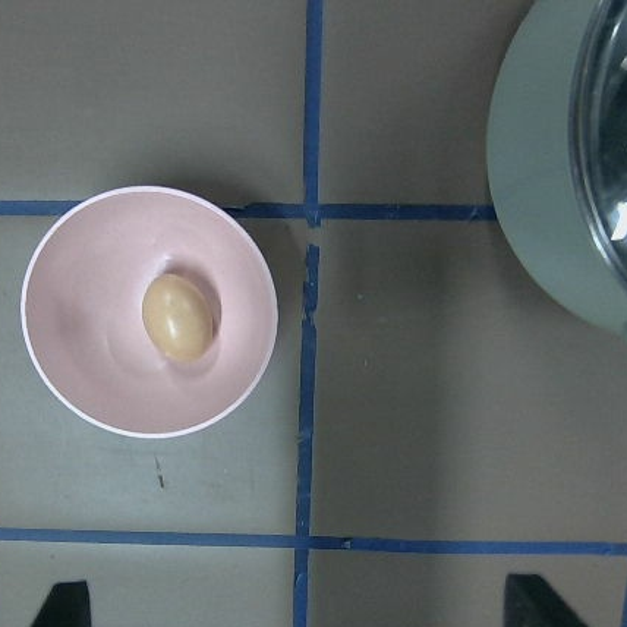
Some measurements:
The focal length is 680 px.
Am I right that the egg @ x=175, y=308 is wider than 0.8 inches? Yes.
